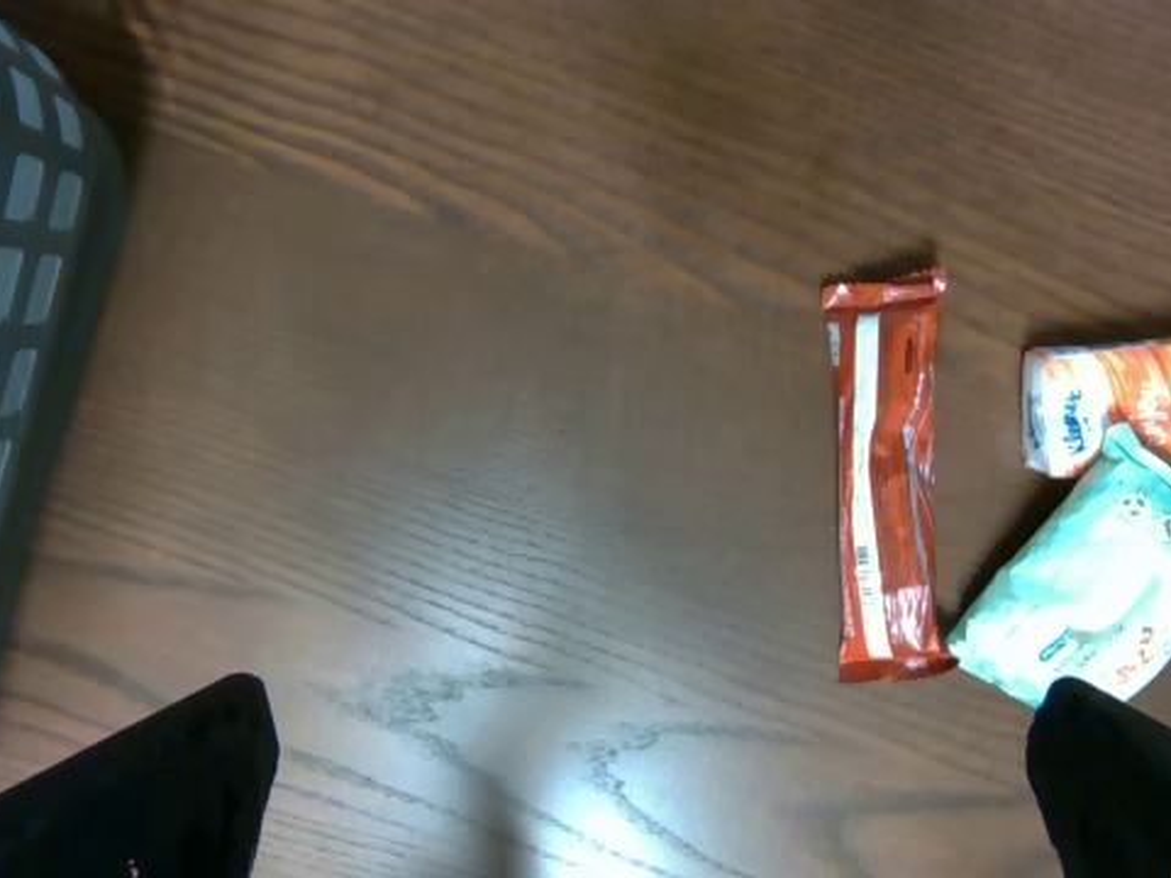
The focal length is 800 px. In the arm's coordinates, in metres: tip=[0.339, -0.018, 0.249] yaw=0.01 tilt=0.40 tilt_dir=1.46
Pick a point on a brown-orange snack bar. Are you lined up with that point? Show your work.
Brown-orange snack bar: pixel (884, 315)
Where the gripper would land: (616, 480)
Gap right in the image ≈ 0.113 m
Gap up in the image ≈ 0.073 m
Image right, in the arm's axes = (cos(yaw), sin(yaw)) = (cos(0.01), sin(0.01)) = (1.000, 0.010)
Image up, in the arm's axes = (-sin(yaw), cos(yaw)) = (-0.010, 1.000)
Move = gap right × image right + gap up × image up = 0.113 × (1.000, 0.010) + 0.073 × (-0.010, 1.000) = (0.112, 0.074) m
Goal = tip + move = (0.339, -0.018) + (0.112, 0.074) = (0.451, 0.056) m
Distance to move = √(0.112² + 0.074²) = 0.134 m
Lined up (within 0.02 m)? 0.134 ≥ 0.02, so no
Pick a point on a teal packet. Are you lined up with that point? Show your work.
Teal packet: pixel (1086, 613)
Where the gripper would land: (616, 480)
Gap right in the image ≈ 0.195 m
Gap up in the image ≈ -0.050 m
Image right, in the arm's axes = (cos(yaw), sin(yaw)) = (cos(0.01), sin(0.01)) = (1.000, 0.010)
Image up, in the arm's axes = (-sin(yaw), cos(yaw)) = (-0.010, 1.000)
Move = gap right × image right + gap up × image up = 0.195 × (1.000, 0.010) + (-0.050) × (-0.010, 1.000) = (0.196, -0.048) m
Goal = tip + move = (0.339, -0.018) + (0.196, -0.048) = (0.535, -0.066) m
Distance to move = √(0.196² + (-0.048)²) = 0.202 m
Lined up (within 0.02 m)? 0.202 ≥ 0.02, so no
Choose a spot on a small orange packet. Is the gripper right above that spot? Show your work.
Small orange packet: pixel (1145, 386)
Where the gripper would land: (616, 480)
Gap right in the image ≈ 0.218 m
Gap up in the image ≈ 0.045 m
Image right, in the arm's axes = (cos(yaw), sin(yaw)) = (cos(0.01), sin(0.01)) = (1.000, 0.010)
Image up, in the arm's axes = (-sin(yaw), cos(yaw)) = (-0.010, 1.000)
Move = gap right × image right + gap up × image up = 0.218 × (1.000, 0.010) + 0.045 × (-0.010, 1.000) = (0.218, 0.047) m
Goal = tip + move = (0.339, -0.018) + (0.218, 0.047) = (0.557, 0.029) m
Distance to move = √(0.218² + 0.047²) = 0.223 m
Lined up (within 0.02 m)? 0.223 ≥ 0.02, so no
